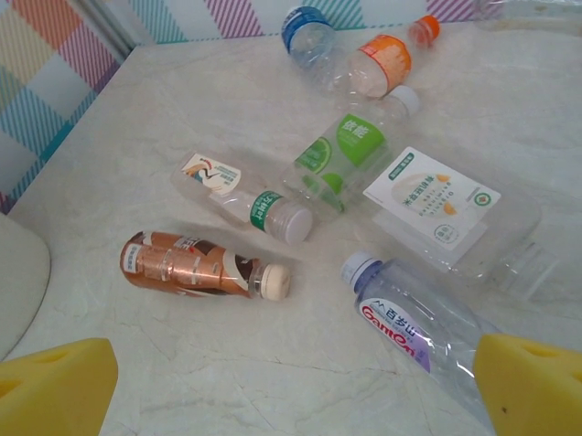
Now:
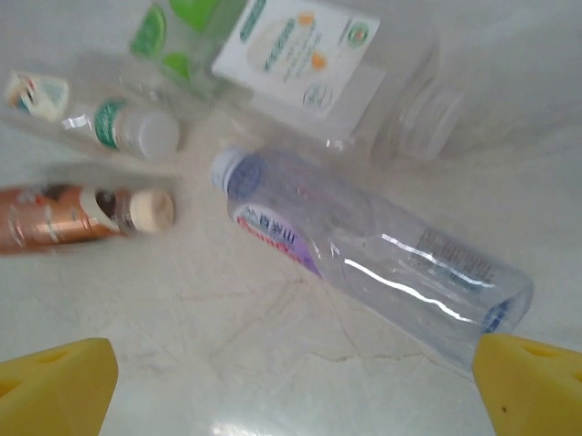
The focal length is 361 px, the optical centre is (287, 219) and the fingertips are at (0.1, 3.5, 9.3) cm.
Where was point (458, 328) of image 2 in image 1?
out of view
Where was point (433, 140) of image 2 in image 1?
[533, 287]
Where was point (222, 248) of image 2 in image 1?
[327, 327]
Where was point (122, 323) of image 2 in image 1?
[216, 370]
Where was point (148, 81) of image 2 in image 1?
[303, 186]
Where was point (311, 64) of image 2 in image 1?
[443, 210]
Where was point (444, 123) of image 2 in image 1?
[546, 278]
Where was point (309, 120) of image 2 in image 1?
[435, 248]
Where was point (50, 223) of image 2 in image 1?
[195, 270]
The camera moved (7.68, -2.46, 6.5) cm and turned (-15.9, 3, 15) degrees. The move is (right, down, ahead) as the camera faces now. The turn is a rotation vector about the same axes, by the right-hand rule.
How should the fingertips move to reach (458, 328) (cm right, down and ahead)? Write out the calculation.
Same point in image 1: out of view, so can't triangulate
Depth by eye ≈ 17.9 cm
Right of the camera = (x - centre x) · depth / focal length = (458 - 287) · 17.9 / 361 = 8.5 cm
Down from the camera = (y - centre y) · depth / focal length = (328 - 219) · 17.9 / 361 = 5.4 cm
Offset = (right, down, depth) - fingertips = (8.5, 5.4, 17.9) - (0.1, 3.5, 9.3) = (8.4, 1.9, 8.6) cm
Between the fingers? no
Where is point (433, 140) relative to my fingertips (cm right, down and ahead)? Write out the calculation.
Same point in image 1: (533, 287)
Lens distortion: small
With the camera's turn undone = (533, 287) rotated by (15.9, -3, -15) degrees = (505, 124)
Shift in x = 505 - 433 = 72 px
Pixels from centre = 505 - 287 = 218 px
Depth = (focal length · move right - pixels from centre · move ahead) / shift = (361 · 7.68 - 218 · 6.5) / 72 = (2772.48 - 1417) / 72 = 1355.48 / 72 = 18.8 cm
Right of the camera = (x - centre x) · depth / focal length = (433 - 287) · 18.8 / 361 = 7.6 cm
Down from the camera = (y - centre y) · depth / focal length = (140 - 219) · 18.8 / 361 = -4.1 cm
Offset = (right, down, depth) - fingertips = (7.6, -4.1, 18.8) - (0.1, 3.5, 9.3) = (7.5, -7.6, 9.5) cm
Between the fingers? no
